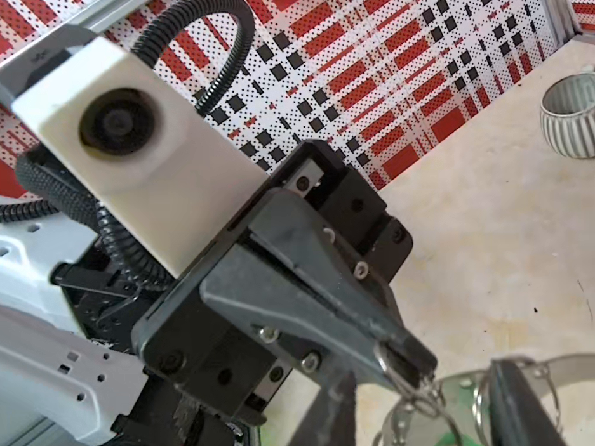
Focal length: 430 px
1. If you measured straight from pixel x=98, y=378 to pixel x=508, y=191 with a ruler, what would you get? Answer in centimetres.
48 cm.
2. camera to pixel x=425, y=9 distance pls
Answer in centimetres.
66 cm.
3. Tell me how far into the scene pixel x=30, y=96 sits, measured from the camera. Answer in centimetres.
14 cm.
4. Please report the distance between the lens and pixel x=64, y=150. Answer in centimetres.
14 cm.
